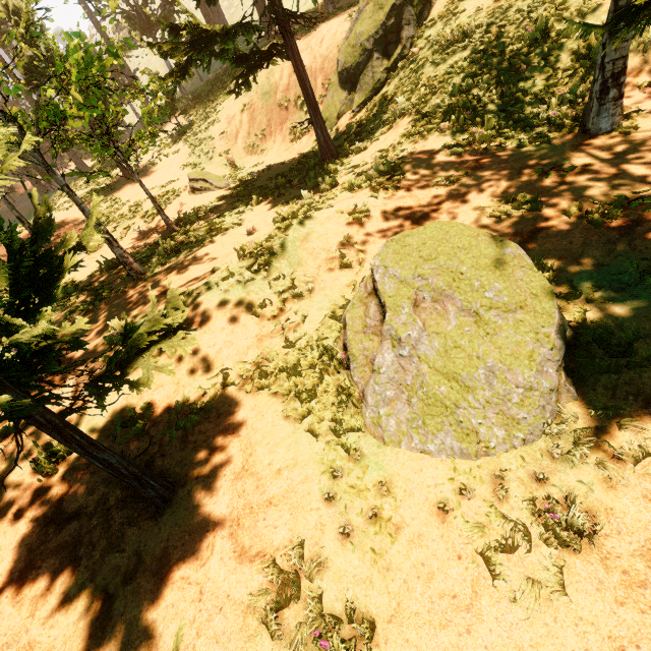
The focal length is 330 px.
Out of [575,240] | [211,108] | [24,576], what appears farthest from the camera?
[211,108]

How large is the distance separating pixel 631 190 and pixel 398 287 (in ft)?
15.9

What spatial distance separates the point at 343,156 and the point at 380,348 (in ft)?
34.9

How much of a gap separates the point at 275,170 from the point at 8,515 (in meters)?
14.6

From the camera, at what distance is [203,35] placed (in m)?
9.66

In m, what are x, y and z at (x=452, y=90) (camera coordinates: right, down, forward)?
(3.84, -7.13, 9.86)

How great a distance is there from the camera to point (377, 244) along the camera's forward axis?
6.53 m

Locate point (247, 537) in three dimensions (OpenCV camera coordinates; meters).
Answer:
(-0.83, 2.27, 3.48)

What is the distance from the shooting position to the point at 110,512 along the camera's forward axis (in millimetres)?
4355

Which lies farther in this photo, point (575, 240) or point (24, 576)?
point (575, 240)

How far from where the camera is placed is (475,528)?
2887mm

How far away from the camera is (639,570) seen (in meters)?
2.40

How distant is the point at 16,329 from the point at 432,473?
3.72 m

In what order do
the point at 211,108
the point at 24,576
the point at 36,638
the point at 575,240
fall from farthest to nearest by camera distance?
the point at 211,108
the point at 575,240
the point at 24,576
the point at 36,638

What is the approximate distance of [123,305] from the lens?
843 centimetres

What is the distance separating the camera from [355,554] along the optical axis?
10.0 feet

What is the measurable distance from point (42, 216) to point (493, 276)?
476 centimetres

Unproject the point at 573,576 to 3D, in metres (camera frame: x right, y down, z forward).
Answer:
(1.89, 1.92, 2.49)

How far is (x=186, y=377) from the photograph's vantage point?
5781 millimetres

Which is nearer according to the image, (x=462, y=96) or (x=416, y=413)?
(x=416, y=413)

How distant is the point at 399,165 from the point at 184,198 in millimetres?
10426

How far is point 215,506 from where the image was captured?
12.7 ft

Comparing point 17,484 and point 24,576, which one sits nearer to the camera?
point 24,576
